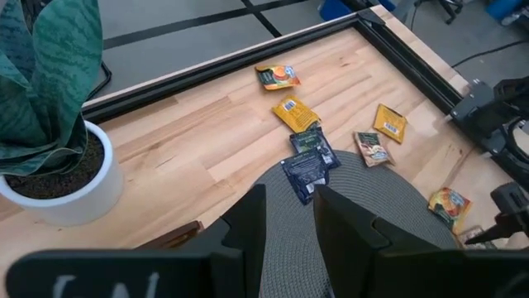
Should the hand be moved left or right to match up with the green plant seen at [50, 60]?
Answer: It's left for the green plant seen at [50, 60].
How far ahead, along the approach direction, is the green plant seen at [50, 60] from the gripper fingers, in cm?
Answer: 10.5 cm.
